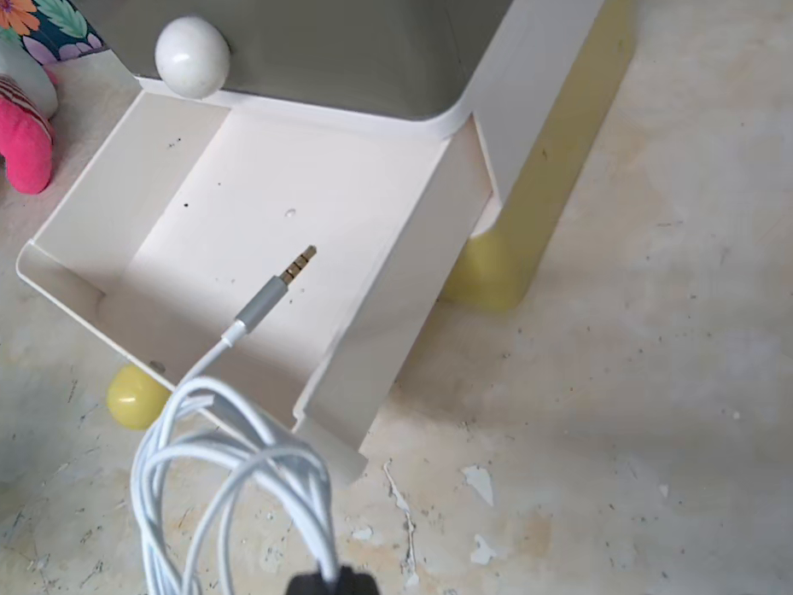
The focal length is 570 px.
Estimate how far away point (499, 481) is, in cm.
27.3
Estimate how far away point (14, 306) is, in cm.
51.0
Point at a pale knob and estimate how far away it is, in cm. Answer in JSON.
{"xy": [189, 51], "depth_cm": 21.5}
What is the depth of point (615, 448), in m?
0.26
